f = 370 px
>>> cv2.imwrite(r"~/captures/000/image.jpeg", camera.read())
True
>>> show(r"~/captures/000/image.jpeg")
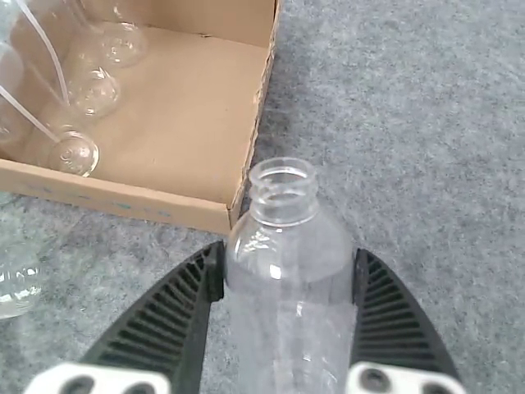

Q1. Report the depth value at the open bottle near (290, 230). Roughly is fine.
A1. The camera is 13 centimeters from the open bottle near (290, 230).

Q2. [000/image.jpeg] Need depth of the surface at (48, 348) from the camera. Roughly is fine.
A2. It's roughly 22 centimeters from the lens.

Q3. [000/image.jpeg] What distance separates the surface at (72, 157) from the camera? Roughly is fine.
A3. About 27 centimeters from the camera.

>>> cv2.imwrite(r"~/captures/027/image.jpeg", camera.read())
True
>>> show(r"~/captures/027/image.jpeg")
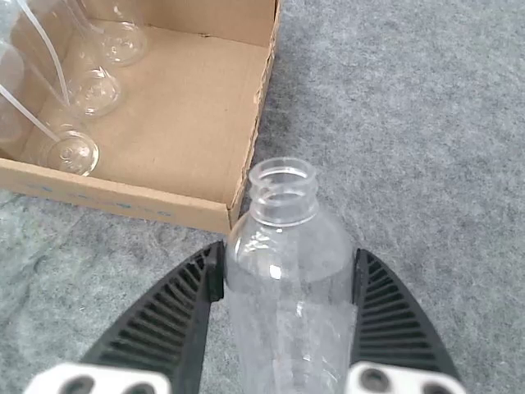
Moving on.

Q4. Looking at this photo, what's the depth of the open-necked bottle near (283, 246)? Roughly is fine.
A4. That's 13 centimeters.

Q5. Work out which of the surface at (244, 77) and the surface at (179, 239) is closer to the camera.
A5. I'd say the surface at (179, 239).

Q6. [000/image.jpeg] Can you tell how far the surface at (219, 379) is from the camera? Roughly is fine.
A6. 21 centimeters or so.

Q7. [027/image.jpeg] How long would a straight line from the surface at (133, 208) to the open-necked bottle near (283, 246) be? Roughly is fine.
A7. I'd say 13 centimeters.

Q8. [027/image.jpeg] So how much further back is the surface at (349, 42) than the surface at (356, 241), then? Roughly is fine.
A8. I'd say 8 centimeters.

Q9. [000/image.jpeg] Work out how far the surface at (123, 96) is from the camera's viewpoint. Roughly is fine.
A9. That's 29 centimeters.

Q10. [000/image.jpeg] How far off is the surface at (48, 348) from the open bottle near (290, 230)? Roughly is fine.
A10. Roughly 18 centimeters in a straight line.

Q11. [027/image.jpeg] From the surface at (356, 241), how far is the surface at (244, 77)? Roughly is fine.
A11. The distance is about 16 centimeters.

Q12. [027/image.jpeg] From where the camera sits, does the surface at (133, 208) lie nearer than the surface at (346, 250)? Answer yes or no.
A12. No

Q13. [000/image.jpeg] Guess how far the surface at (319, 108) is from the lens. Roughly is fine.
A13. Close to 30 centimeters.

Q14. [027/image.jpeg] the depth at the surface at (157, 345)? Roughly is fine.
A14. Estimated at 9 centimeters.

